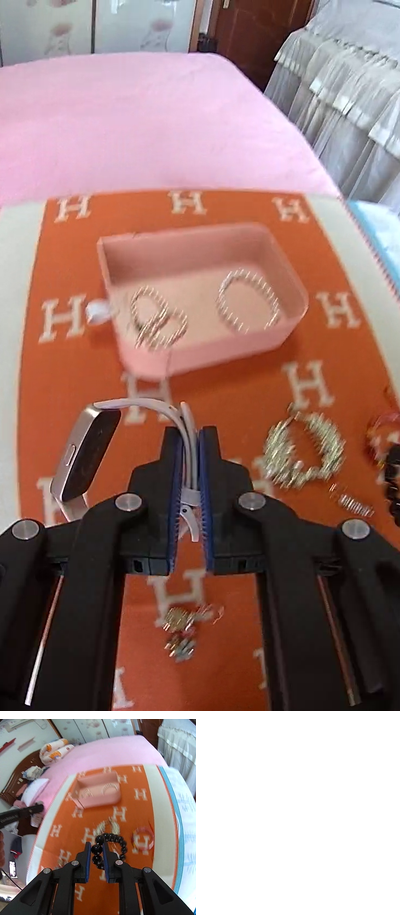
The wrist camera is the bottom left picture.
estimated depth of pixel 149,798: 280 mm
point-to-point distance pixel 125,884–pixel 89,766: 880 mm
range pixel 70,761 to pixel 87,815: 1006 mm
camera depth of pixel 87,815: 321 mm
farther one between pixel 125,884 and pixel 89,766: Pixel 89,766
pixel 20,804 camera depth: 1050 mm
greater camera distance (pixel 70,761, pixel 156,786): Pixel 70,761
